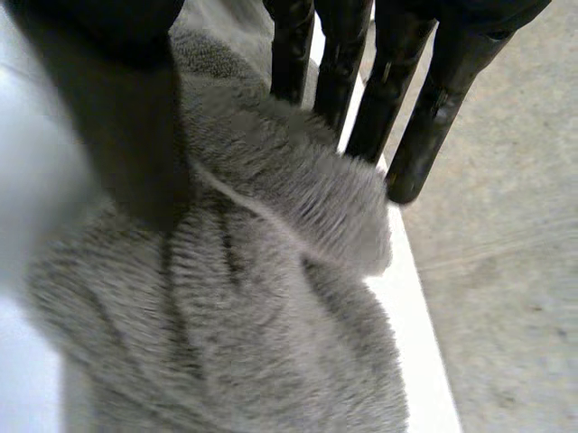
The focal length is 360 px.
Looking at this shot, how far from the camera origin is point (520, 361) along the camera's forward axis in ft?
1.668

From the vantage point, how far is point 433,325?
585 mm

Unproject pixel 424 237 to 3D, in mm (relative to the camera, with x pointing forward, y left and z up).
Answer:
(631, -245, -43)

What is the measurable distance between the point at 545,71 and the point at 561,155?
153mm

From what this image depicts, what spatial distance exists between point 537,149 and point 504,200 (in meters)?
0.096

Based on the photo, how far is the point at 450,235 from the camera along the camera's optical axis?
1.992 ft

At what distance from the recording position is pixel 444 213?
2.040 feet

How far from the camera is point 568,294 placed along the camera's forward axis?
49.7 cm

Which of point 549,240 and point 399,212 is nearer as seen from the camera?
point 549,240

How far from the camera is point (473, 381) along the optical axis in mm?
534

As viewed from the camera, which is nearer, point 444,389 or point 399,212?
point 444,389

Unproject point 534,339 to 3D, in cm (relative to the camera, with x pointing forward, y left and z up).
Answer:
(50.6, -35.7, -18.2)

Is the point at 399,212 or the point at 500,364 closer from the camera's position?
the point at 500,364

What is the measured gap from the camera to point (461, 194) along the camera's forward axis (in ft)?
2.011

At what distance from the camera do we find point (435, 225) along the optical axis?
625 mm

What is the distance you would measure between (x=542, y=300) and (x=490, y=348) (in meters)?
0.102

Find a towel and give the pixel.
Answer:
[252, 306]

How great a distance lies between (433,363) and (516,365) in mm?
118
